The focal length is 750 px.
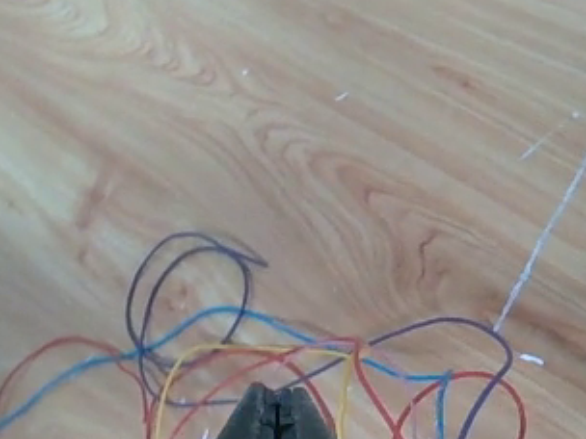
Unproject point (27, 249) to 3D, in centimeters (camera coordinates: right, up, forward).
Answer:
(-16.2, -1.8, 45.6)

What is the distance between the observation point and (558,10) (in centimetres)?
35.7

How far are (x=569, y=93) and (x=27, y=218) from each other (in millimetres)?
317

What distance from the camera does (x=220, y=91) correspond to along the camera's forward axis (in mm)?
431

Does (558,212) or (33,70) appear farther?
(33,70)

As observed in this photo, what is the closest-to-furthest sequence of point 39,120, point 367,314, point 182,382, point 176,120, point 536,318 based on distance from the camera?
point 536,318 → point 367,314 → point 182,382 → point 176,120 → point 39,120

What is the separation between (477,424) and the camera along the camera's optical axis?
0.30 metres

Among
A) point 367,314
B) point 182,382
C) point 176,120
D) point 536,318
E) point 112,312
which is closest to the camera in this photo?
point 536,318

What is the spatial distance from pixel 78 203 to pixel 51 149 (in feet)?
0.16

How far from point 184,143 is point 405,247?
151mm

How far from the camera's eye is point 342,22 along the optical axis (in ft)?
1.34

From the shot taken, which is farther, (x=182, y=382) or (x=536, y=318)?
(x=182, y=382)

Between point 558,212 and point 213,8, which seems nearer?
point 558,212

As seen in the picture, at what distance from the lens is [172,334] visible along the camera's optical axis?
38.6 centimetres

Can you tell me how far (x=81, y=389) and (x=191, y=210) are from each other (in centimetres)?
11.5

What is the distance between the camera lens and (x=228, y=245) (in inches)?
15.39

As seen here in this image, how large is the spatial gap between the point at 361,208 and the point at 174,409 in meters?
0.14

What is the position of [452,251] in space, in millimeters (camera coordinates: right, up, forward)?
(71, -15, 337)

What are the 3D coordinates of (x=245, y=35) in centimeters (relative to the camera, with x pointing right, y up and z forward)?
(-2.7, 10.3, 43.7)

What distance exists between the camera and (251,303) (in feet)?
1.22

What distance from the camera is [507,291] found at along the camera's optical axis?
319mm

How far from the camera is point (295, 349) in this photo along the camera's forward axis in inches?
13.88

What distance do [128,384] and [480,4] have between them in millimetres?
260
